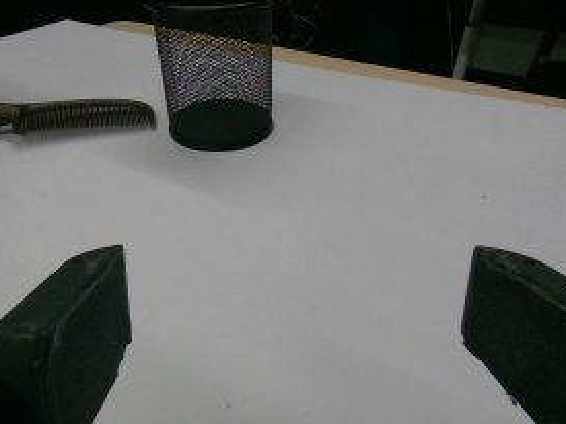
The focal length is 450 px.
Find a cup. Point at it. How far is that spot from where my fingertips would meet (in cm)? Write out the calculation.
Where the fingertips would meet: pixel (291, 268), depth ≈ 11.2 cm
Cup: pixel (213, 29), depth ≈ 27.6 cm
Ahead = object depth - fingertip depth = 27.6 - 11.2 = 16.4 cm
Right of the fingertips ≈ -3.6 cm
Down from the fingertips ≈ -13.8 cm
Straight-line distance = sqrt(ahead^2 + right^2 + down^2) = sqrt(16.4^2 + (-3.6)^2 + (-13.8)^2) = 21.7 cm
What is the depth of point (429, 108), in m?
0.38
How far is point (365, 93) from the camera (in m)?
0.41
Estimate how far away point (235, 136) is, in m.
0.33
